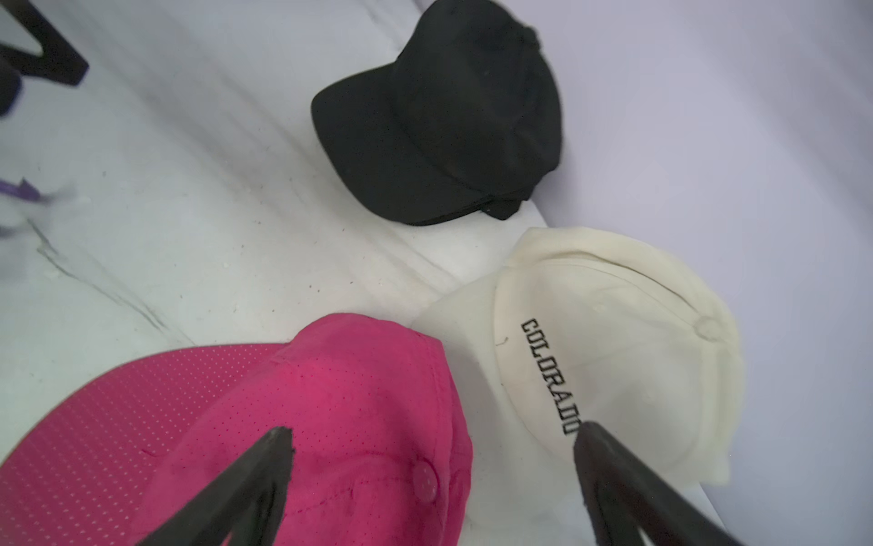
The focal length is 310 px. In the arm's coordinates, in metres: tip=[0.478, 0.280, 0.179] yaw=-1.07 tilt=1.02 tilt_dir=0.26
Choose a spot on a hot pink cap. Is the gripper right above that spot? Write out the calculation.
Hot pink cap: at (339, 392)
Going straight down, the gripper lands at: (377, 445)
Error right in the picture ≈ -0.022 m
Error up in the picture ≈ 0.024 m
Picture right, in the arm's axes = (cos(yaw), sin(yaw)) = (cos(-1.07), sin(-1.07)) = (0.480, -0.877)
Picture up, in the arm's axes = (-sin(yaw), cos(yaw)) = (0.877, 0.480)
Move = error right * picture right + error up * picture up = -0.022 * (0.480, -0.877) + 0.024 * (0.877, 0.480) = (0.010, 0.031) m
Goal = tip + move = (0.478, 0.280) + (0.010, 0.031) = (0.488, 0.311) m
Length of the move = sqrt(0.010^2 + 0.031^2) = 0.033 m
Lined up (within 0.02 m)? 0.033 >= 0.02, so no
